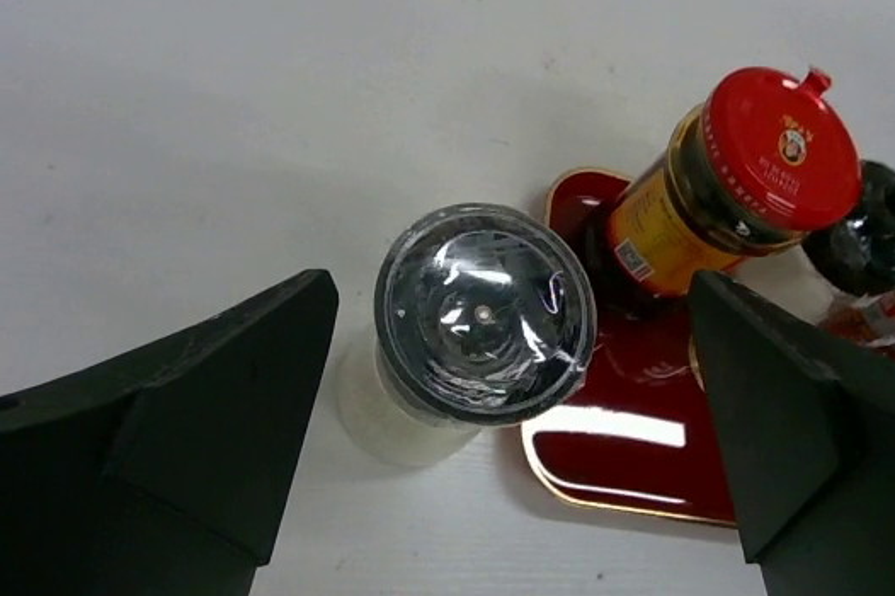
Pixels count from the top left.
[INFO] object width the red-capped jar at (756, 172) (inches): 2.2
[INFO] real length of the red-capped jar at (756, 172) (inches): 5.0
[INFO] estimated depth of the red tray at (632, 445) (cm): 31.3
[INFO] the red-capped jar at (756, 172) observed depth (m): 0.227
